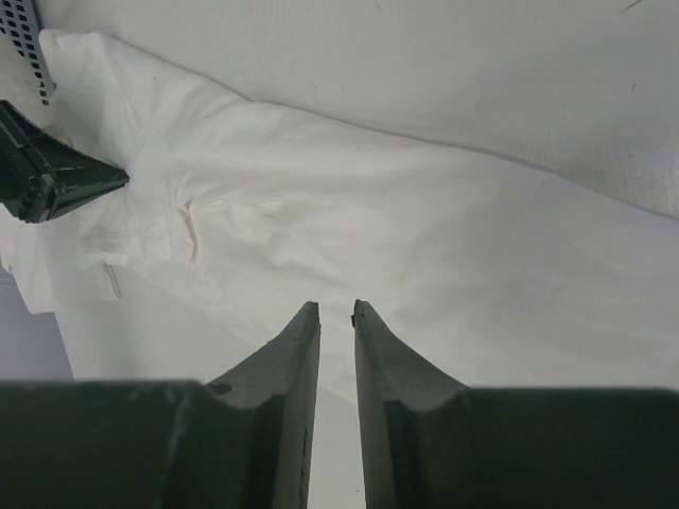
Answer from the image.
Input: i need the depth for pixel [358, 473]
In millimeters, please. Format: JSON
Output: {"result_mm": 343}
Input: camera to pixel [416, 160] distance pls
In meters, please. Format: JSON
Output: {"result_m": 0.247}
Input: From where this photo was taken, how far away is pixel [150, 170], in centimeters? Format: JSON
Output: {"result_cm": 41.5}
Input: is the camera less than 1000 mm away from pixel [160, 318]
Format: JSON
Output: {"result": true}
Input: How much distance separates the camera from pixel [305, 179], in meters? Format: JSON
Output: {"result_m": 0.291}
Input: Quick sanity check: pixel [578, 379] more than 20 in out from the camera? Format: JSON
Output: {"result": false}
